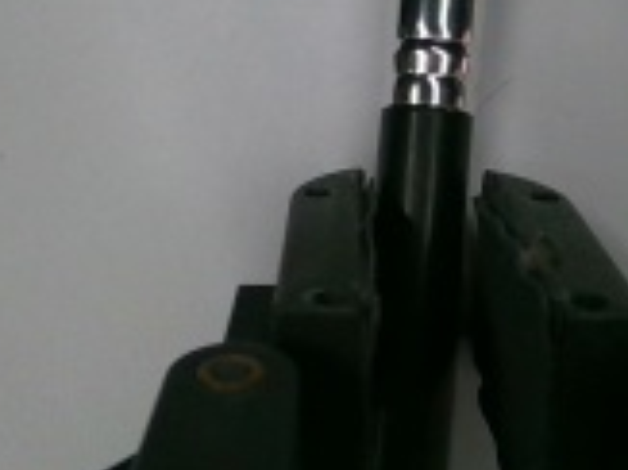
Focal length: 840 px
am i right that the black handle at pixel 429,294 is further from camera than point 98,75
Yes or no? No
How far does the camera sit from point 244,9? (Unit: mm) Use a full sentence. Measured from the camera, point 244,9 is 120 millimeters away.
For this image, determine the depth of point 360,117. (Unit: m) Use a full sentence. From the viewpoint of this photo, point 360,117 is 0.117 meters away.
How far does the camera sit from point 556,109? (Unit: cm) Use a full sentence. The camera is separated from point 556,109 by 11.5 centimeters.
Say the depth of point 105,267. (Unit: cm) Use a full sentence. The z-distance from the camera to point 105,267 is 11.8 centimeters.
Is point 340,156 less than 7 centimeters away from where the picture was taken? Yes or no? No
